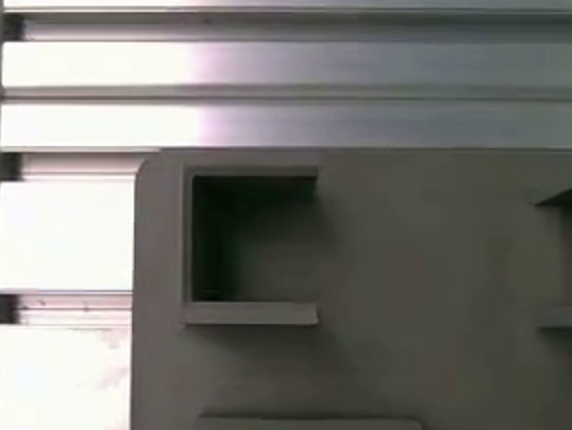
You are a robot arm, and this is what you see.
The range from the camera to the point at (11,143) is 9 in.
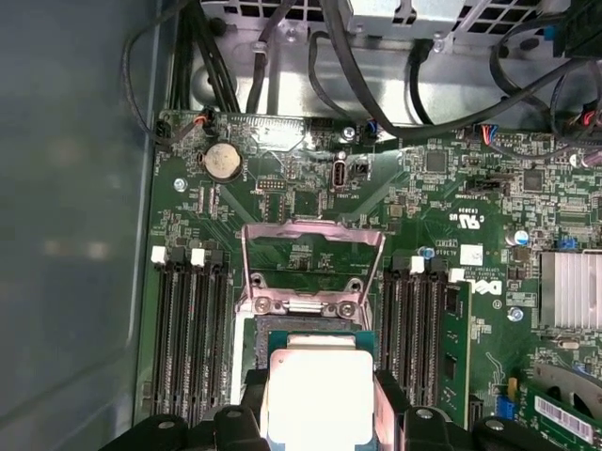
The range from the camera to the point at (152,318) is 8 in.
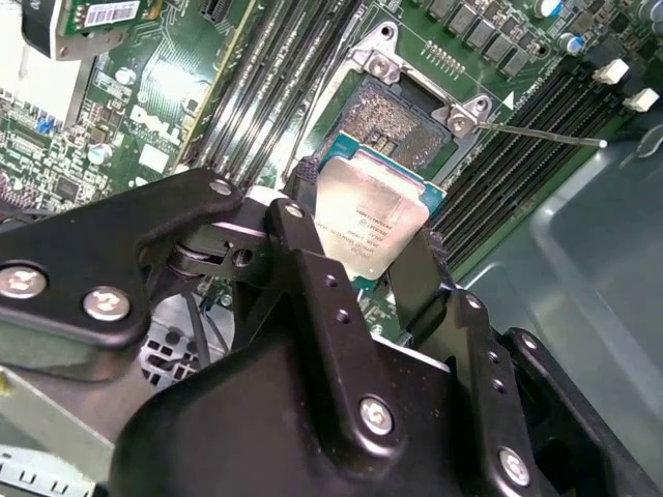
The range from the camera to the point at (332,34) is 7 in.
